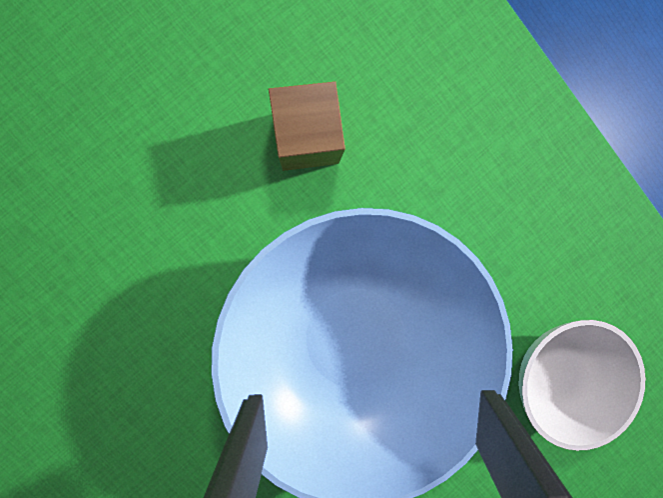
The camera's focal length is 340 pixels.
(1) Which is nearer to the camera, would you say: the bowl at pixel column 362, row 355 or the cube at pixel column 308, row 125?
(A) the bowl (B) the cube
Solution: (B)
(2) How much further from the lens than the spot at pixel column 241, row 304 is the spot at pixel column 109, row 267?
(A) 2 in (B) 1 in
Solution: (B)
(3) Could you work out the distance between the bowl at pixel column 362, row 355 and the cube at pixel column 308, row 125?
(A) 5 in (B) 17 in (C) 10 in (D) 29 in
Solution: (A)
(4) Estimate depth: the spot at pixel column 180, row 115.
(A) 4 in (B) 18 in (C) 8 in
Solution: (C)
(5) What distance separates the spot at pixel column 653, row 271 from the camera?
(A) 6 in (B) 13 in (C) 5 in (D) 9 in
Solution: (D)
